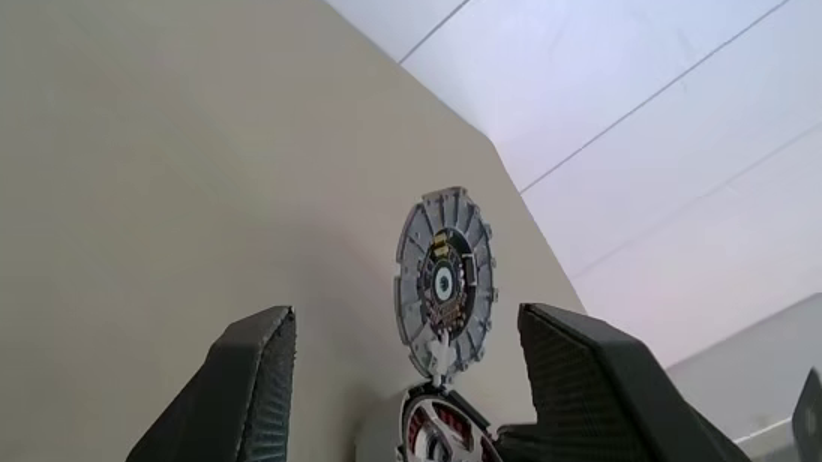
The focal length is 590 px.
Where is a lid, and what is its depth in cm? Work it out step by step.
Location: (447, 291)
Opposite edges: (446, 189), (446, 380)
Size in pixels = 380 - 189 = 191 px
Real size: about 8.4 cm
Depth = focal length * real size / size in pixels = 590 * 8.4 / 191 = 25.9 cm
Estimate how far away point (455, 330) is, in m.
0.274
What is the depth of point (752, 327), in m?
1.021
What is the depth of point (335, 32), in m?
0.581
